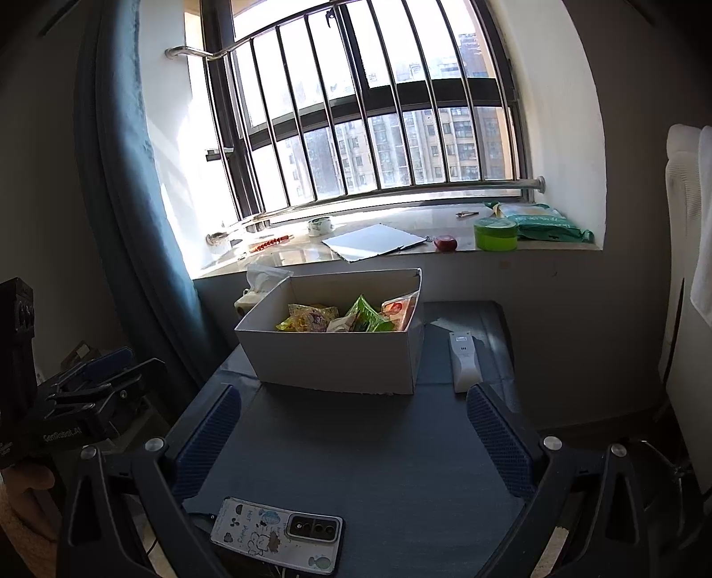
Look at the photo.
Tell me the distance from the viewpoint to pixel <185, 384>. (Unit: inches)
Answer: Around 33 inches.
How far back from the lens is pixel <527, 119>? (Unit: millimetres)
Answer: It's about 674 millimetres away.
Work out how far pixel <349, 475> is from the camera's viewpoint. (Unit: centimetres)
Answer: Roughly 30 centimetres.
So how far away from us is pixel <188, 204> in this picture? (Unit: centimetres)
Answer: Depth: 82 centimetres.
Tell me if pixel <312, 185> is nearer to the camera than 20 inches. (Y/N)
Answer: N
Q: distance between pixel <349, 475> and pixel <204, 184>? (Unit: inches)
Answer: approx 43 inches
